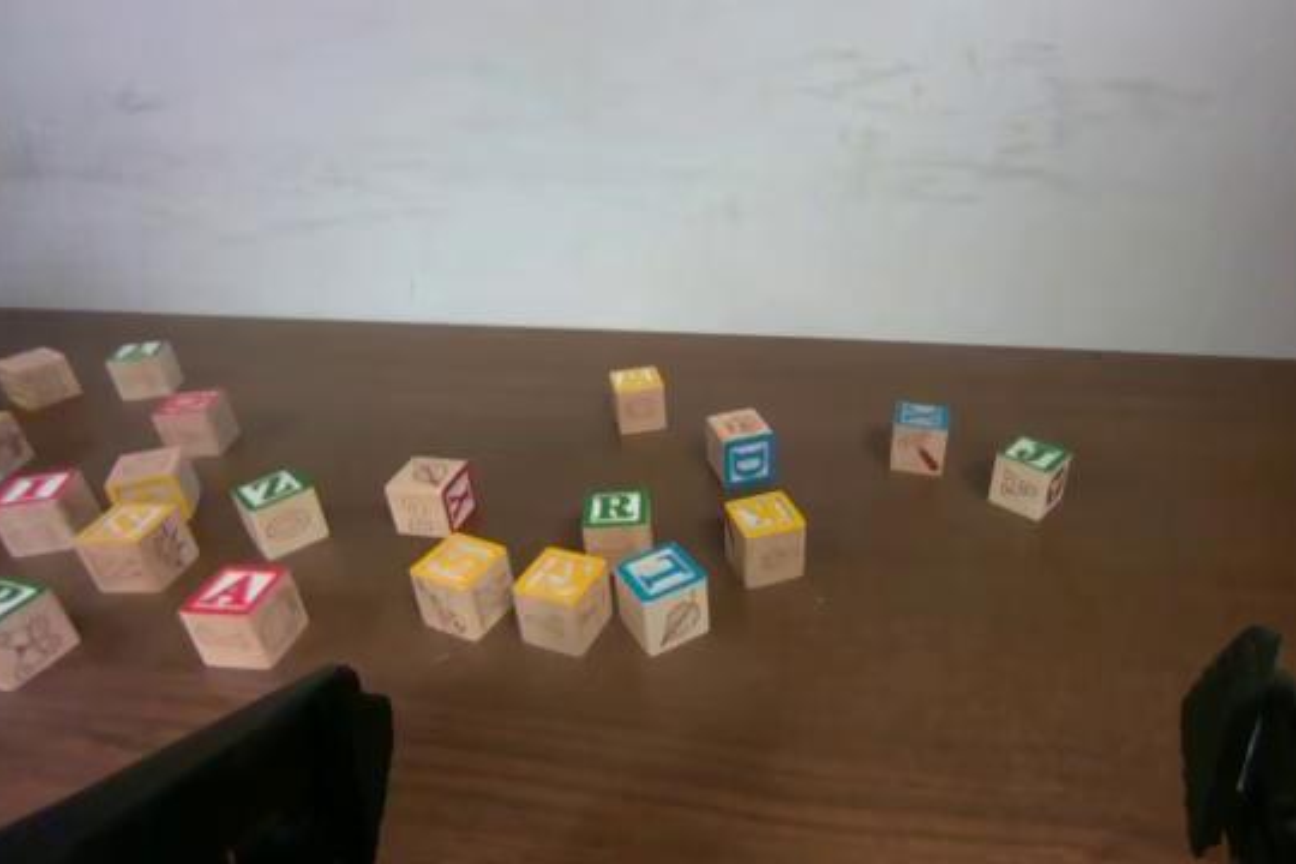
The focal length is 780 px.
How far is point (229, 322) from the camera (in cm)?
67.3
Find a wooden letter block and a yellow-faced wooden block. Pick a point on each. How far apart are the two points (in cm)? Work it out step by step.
Wooden letter block: at (32, 634), depth ≈ 32.4 cm
Yellow-faced wooden block: at (560, 586), depth ≈ 32.8 cm
Gap across the image ≈ 22.2 cm
Depth gap = 32.8 − 32.4 = 0.4 cm
Total distance = √(gap across the image² + depth gap²) = √(22.2² + 0.4²) = 22.2 cm
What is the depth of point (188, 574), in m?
0.380
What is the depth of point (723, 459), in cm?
44.5
